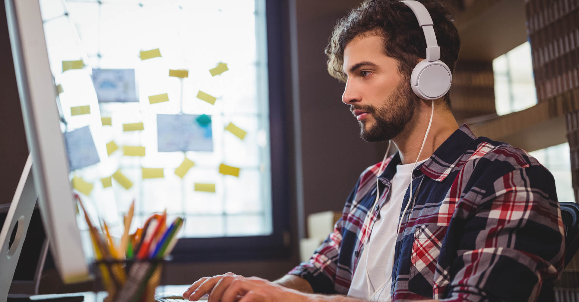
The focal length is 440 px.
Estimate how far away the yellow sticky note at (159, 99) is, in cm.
229.7
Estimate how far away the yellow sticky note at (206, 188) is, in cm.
233.0
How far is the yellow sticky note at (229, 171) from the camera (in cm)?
236.3
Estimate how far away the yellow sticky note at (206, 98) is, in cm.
236.7
